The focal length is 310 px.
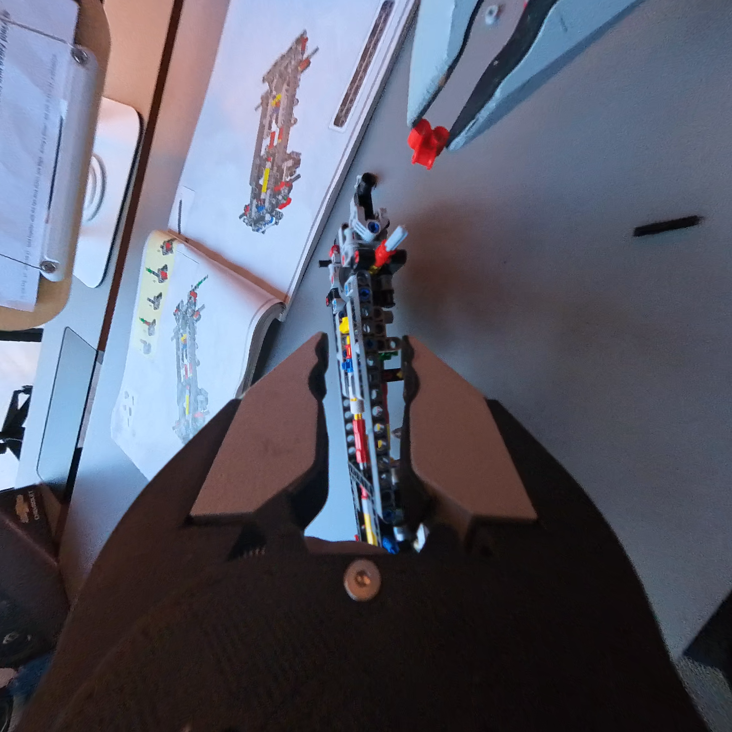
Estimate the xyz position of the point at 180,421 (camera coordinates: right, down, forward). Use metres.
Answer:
(-0.194, 0.059, 0.323)

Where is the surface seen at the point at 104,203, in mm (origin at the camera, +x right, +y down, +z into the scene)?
(-332, -207, 390)

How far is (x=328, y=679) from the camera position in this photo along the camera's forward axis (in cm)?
4.0

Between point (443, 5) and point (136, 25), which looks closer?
point (443, 5)

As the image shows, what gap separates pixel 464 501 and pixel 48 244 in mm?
426

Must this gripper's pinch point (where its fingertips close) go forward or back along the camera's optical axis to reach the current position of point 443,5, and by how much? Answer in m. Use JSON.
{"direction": "back", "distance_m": 0.062}

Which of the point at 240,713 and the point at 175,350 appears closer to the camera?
the point at 240,713

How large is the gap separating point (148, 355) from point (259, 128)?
0.258 meters

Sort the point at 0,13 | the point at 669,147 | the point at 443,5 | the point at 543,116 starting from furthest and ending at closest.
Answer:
the point at 0,13, the point at 543,116, the point at 669,147, the point at 443,5

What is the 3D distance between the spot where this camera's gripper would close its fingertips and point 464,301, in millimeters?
88

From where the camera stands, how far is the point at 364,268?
149 millimetres

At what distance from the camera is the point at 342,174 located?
0.790ft

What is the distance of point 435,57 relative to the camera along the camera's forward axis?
0.099 metres

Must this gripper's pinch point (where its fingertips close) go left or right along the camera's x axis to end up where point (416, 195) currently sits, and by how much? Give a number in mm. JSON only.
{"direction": "right", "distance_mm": 36}

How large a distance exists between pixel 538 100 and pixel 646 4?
58mm

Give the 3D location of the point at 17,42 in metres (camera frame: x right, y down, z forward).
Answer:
(-0.296, -0.275, 0.261)

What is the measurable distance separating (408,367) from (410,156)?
0.188 meters

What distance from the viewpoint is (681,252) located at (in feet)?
0.515

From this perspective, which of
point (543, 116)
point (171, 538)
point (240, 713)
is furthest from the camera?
point (543, 116)

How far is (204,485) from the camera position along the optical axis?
0.069 metres

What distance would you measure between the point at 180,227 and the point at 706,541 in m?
0.466

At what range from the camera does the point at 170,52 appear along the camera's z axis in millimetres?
335

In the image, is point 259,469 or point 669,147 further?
point 669,147

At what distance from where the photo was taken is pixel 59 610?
1.450 feet

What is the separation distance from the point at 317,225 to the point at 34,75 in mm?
290

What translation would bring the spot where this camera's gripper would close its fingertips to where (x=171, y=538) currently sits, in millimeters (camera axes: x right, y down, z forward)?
(-37, 48, -93)

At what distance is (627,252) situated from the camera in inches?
6.56
